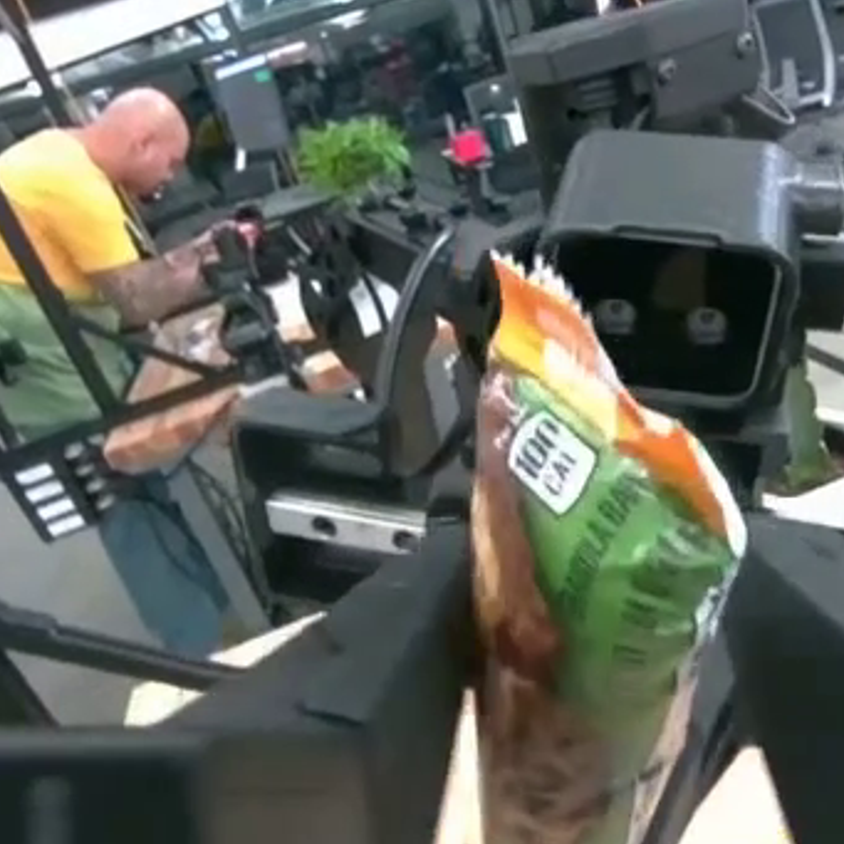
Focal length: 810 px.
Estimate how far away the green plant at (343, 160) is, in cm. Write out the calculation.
Actual size ≈ 22.8 cm
Edge pixels: (299, 172), (404, 144)
Size in pixels = sqrt((404 - 299)^2 + (172 - 144)^2) = 109 px
Depth = focal length * actual size / size in pixels = 810 * 22.8 / 109 = 169.4 cm
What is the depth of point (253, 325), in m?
1.486
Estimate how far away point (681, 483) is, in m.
0.074
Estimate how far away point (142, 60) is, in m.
4.330
